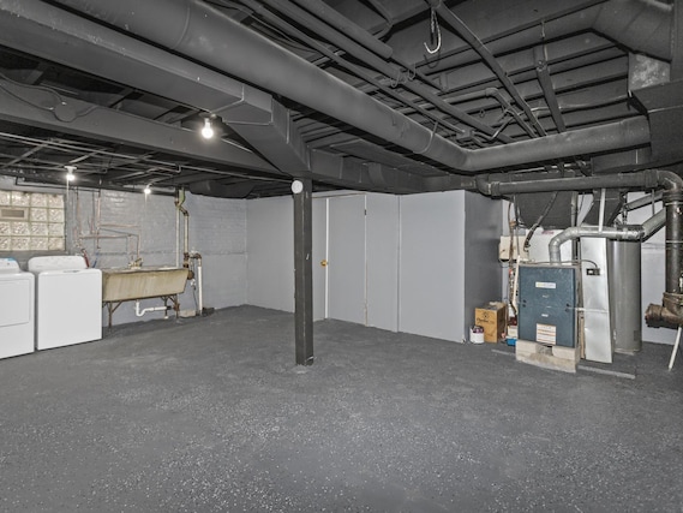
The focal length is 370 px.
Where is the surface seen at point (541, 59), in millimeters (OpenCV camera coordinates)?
(1070, -1055, 2051)

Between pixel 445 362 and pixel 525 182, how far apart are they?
7.41ft

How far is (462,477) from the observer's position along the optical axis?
213 cm

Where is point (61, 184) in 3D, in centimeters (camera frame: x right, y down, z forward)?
(-401, -103, 519)

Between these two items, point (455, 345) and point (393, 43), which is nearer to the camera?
point (393, 43)

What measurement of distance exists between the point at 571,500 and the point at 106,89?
371 cm

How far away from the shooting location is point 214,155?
3.18 meters

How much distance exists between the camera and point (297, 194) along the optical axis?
12.8 ft

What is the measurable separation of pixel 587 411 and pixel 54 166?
20.0ft

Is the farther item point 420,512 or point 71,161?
point 71,161

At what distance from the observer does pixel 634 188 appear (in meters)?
4.34

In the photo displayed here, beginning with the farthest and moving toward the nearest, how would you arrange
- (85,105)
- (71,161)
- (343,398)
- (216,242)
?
1. (216,242)
2. (71,161)
3. (343,398)
4. (85,105)

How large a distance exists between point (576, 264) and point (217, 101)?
4181 mm

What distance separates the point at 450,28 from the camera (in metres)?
1.85

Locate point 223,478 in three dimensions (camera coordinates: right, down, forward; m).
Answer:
(-0.66, 1.24, 2.06)

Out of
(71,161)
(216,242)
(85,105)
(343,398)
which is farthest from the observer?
(216,242)

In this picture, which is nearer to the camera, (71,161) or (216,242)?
(71,161)

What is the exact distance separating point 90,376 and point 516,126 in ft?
15.4

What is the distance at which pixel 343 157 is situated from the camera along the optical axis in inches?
161

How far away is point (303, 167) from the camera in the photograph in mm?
3406

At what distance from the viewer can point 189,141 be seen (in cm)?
296

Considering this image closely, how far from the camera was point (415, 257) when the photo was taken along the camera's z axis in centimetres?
535

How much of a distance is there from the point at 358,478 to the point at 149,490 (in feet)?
3.69
